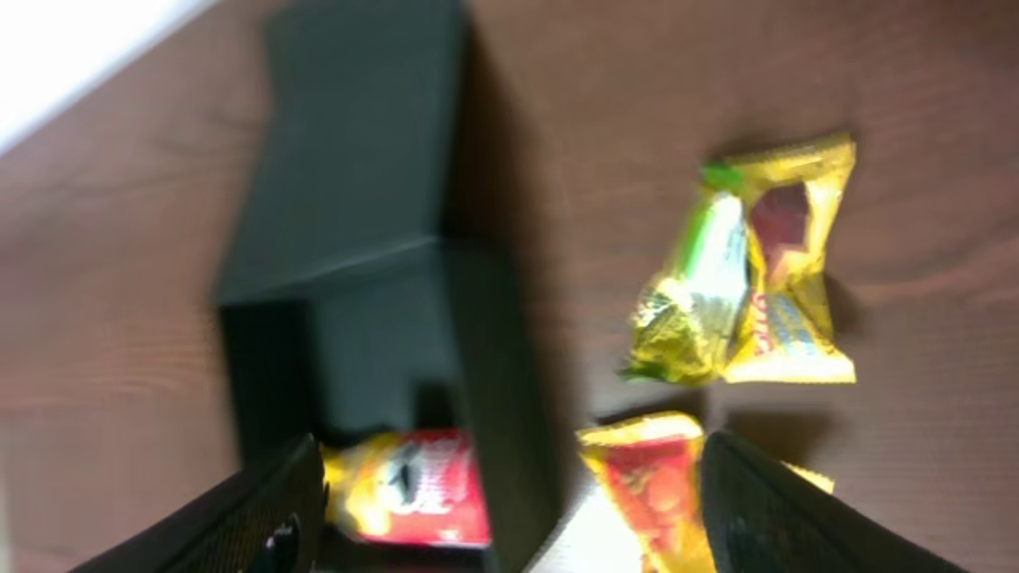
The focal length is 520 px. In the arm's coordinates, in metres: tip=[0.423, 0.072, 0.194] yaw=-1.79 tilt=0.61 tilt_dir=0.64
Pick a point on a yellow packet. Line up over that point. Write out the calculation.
Yellow packet: pixel (793, 177)
Going straight down, the gripper lands at: (674, 344)
Offset right in the image ≈ 0.048 m
Offset up in the image ≈ 0.075 m
Image right, in the arm's axes = (cos(yaw), sin(yaw)) = (cos(-1.79), sin(-1.79)) = (-0.217, -0.976)
Image up, in the arm's axes = (-sin(yaw), cos(yaw)) = (0.976, -0.217)
Move = offset right * image right + offset up * image up = 0.048 * (-0.217, -0.976) + 0.075 * (0.976, -0.217) = (0.063, -0.063) m
Target = tip + move = (0.423, 0.072) + (0.063, -0.063) = (0.486, 0.009) m
Distance to move = sqrt(0.063^2 + (-0.063)^2) = 0.089 m
Lined up to begin with (within 0.02 m)? 0.089 >= 0.02, so no
